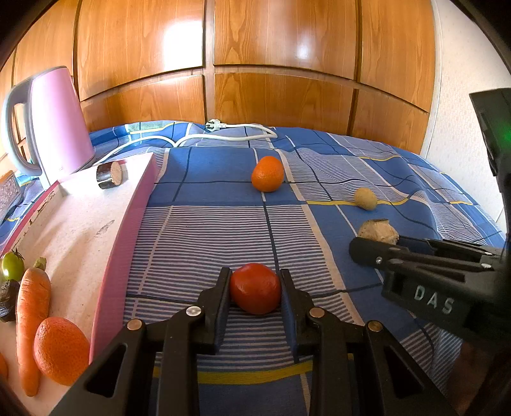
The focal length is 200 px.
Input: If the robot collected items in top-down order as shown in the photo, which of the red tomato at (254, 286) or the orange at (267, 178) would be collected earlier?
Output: the orange
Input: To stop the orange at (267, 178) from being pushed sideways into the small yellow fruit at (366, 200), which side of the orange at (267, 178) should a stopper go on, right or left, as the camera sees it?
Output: right
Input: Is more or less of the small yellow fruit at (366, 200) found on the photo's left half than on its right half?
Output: less
